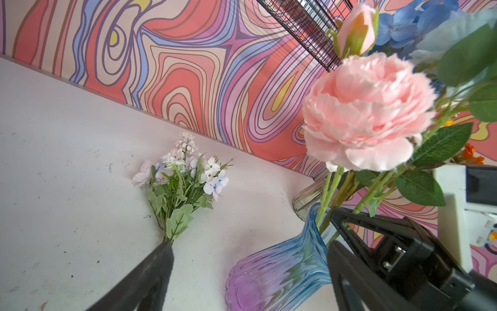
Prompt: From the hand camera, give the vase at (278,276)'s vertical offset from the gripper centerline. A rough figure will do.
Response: 17cm down.

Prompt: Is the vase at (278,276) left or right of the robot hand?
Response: Right.

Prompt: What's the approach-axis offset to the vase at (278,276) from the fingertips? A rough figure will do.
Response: 9cm.

